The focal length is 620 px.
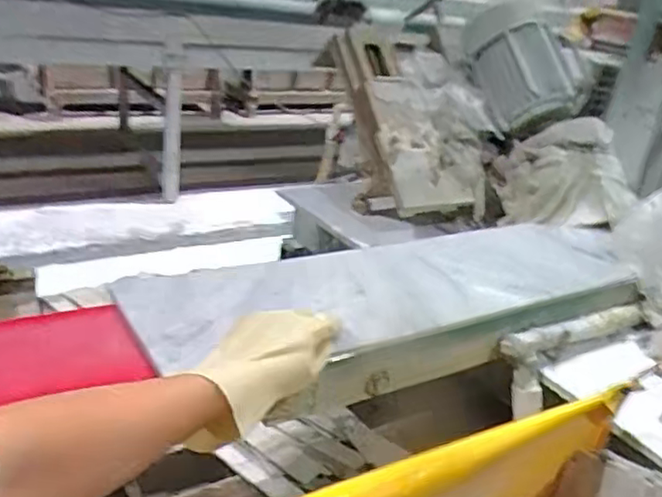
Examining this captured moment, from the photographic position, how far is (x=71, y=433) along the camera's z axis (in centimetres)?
36.5

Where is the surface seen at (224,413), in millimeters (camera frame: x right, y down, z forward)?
(-78, 121, 457)

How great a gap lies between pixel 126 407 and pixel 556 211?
86.2cm

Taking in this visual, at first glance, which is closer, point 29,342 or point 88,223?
point 29,342

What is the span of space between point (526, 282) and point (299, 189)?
72.7 cm

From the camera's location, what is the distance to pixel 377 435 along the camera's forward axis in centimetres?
99.2

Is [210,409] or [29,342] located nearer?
[210,409]

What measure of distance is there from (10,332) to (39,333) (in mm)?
26

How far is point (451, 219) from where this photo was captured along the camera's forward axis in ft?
4.099

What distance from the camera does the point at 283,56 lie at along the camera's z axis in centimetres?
272.6

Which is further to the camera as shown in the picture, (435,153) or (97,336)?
(435,153)

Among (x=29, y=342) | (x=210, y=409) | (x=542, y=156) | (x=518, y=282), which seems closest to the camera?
(x=210, y=409)

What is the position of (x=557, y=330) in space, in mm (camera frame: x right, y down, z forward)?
(287, 104, 792)

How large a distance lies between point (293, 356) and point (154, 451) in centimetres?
14.9

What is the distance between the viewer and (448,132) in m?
1.161

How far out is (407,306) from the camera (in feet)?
2.417

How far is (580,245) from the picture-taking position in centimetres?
97.3

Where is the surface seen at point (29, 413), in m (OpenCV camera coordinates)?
(-0.170, 0.093, 0.351)

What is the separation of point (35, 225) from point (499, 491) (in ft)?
7.059

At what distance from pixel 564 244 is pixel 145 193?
7.382 feet

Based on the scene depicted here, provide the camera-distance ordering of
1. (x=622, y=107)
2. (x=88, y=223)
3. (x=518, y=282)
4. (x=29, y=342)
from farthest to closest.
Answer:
(x=88, y=223) > (x=622, y=107) > (x=518, y=282) > (x=29, y=342)

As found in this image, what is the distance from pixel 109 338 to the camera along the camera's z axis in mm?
569

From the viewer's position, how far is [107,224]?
105.54 inches
